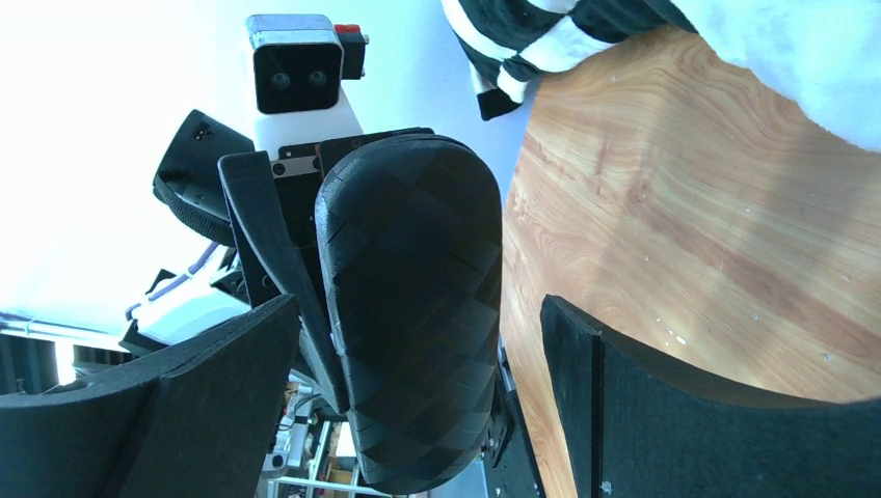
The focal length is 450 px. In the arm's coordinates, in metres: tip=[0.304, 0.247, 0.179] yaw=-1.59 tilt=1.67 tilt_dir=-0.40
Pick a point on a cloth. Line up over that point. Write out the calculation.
Cloth: pixel (805, 42)
Spot straight below the gripper: (418, 304)
Offset right in the image ≈ 0.108 m
Offset up in the image ≈ 0.027 m
Image right, in the arm's axes = (cos(yaw), sin(yaw)) = (cos(-1.59), sin(-1.59)) = (-0.019, -1.000)
Image up, in the arm's axes = (-sin(yaw), cos(yaw)) = (1.000, -0.019)
Move = offset right * image right + offset up * image up = 0.108 * (-0.019, -1.000) + 0.027 * (1.000, -0.019) = (0.025, -0.109) m
New position = tip + move = (0.304, 0.247) + (0.025, -0.109) = (0.329, 0.138) m
Length of the move = sqrt(0.025^2 + (-0.109)^2) = 0.112 m
Already lined up (within 0.02 m)? 0.112 >= 0.02, so no
